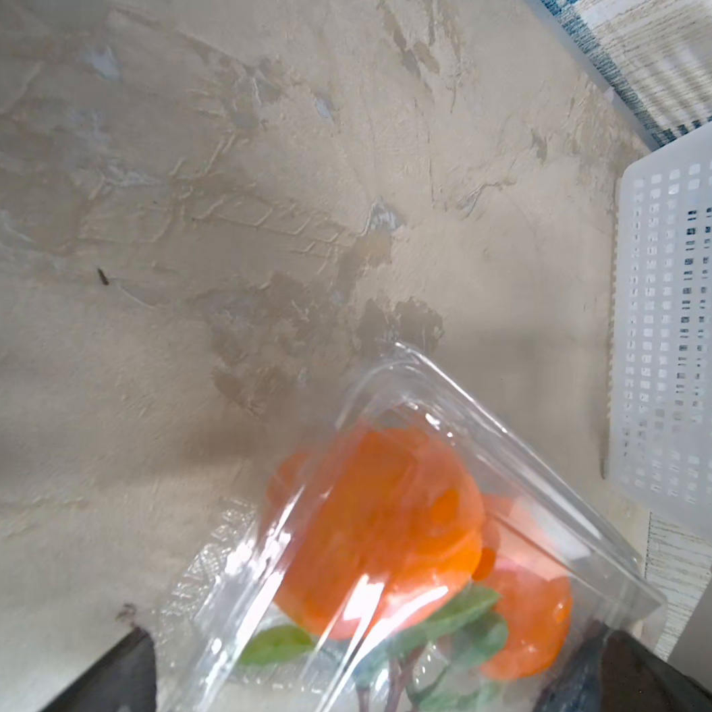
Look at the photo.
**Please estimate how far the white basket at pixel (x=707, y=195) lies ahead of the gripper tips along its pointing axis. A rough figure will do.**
approx. 12in

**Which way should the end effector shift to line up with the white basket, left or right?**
right

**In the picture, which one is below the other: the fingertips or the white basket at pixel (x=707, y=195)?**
the fingertips

